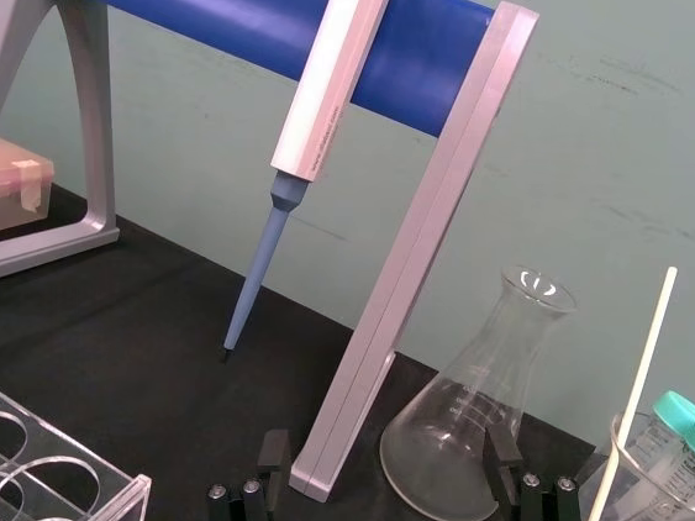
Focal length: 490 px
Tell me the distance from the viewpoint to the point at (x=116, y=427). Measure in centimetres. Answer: Around 27.7 cm.
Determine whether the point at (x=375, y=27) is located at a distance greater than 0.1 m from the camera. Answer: Yes.
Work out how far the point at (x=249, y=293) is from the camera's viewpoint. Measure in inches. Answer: Around 10.1 in.
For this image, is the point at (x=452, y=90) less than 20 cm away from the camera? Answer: No.
